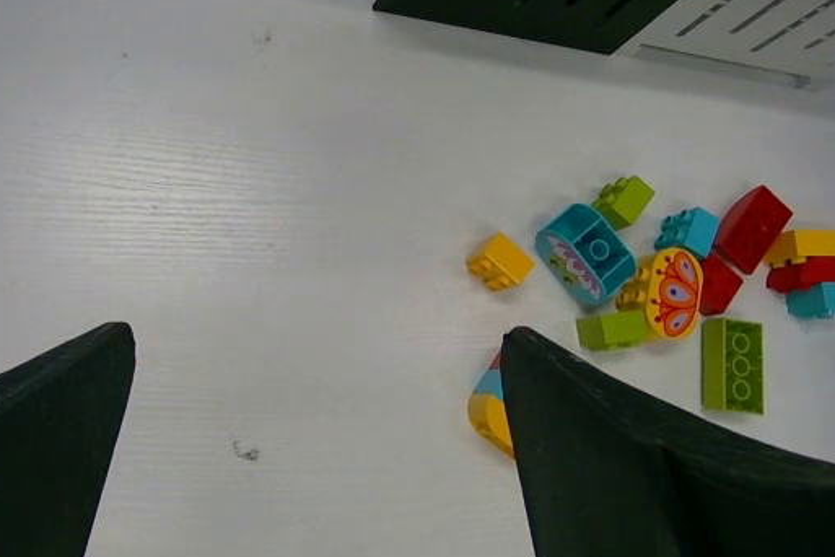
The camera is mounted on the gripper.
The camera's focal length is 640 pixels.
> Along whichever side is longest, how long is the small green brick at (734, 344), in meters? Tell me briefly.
It's about 0.062 m long.
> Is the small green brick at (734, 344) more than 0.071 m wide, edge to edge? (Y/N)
N
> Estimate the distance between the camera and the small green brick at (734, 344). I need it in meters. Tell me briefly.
Roughly 0.432 m from the viewpoint.
